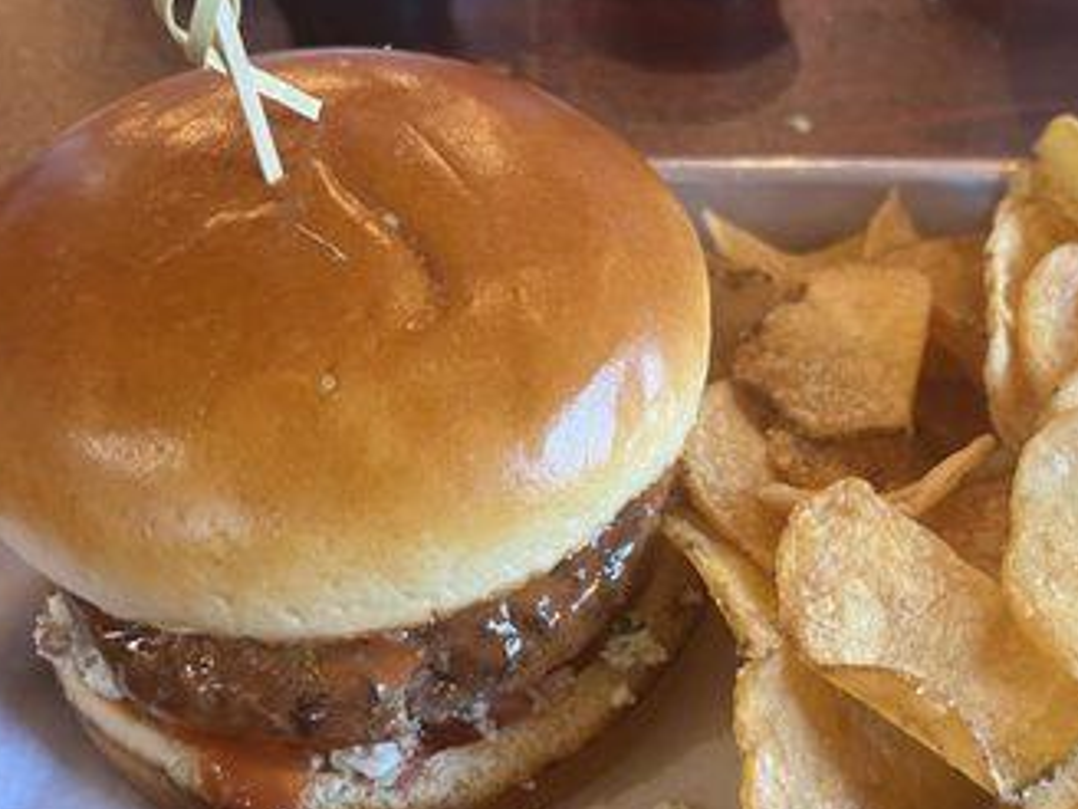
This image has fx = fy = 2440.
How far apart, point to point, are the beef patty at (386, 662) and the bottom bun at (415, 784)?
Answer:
2.7 cm
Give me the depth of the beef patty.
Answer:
38.2 cm
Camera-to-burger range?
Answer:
35.8 cm
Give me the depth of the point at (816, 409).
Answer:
42.5 cm
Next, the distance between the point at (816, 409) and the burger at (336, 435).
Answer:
10.0 cm
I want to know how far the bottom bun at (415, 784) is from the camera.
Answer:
39.9 cm
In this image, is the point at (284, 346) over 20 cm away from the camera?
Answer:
Yes
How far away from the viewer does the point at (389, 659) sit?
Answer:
38.2 cm
